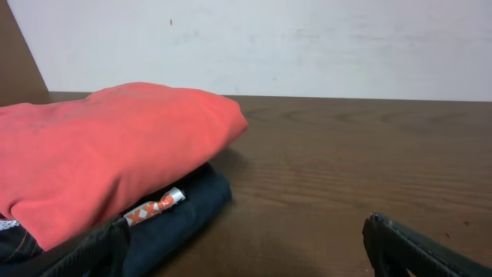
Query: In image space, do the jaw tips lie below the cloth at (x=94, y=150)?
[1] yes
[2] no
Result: 1
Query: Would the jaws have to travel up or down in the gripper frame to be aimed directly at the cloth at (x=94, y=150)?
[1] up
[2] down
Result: 2
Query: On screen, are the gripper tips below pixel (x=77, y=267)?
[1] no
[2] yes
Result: 1
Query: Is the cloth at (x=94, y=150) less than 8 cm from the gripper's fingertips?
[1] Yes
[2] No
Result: 2
